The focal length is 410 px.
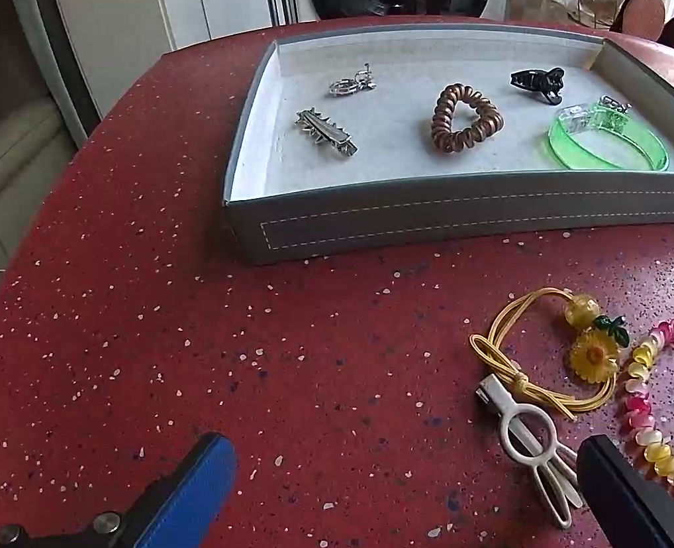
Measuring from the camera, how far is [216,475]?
9.8cm

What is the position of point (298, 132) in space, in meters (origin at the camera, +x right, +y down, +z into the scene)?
(-0.025, -0.087, 0.242)

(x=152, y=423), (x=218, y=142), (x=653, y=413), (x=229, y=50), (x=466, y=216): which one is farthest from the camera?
(x=229, y=50)

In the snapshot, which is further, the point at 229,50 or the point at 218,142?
the point at 229,50

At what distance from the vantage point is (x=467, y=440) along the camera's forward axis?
0.12 metres

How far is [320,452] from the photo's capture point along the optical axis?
0.12 m

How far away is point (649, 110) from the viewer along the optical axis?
0.755ft

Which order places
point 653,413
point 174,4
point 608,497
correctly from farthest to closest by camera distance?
point 174,4 > point 653,413 > point 608,497

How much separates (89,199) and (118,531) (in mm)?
253

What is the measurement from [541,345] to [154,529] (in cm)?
13.5

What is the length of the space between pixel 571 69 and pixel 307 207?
0.965ft

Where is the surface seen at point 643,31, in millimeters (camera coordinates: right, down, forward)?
(608, -549, 569)

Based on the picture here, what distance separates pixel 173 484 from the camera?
82 millimetres

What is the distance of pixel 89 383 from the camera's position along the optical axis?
15.5 centimetres

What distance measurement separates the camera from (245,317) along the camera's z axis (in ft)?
0.53

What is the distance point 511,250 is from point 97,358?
0.19 meters

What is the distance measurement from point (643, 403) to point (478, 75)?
259 millimetres

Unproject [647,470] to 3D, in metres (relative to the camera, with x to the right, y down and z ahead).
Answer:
(0.102, 0.064, 0.095)

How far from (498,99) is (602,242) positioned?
0.438 ft

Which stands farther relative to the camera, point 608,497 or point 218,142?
point 218,142

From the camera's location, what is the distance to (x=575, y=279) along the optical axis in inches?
5.90

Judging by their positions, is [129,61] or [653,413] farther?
[129,61]

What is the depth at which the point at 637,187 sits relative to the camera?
0.471 feet
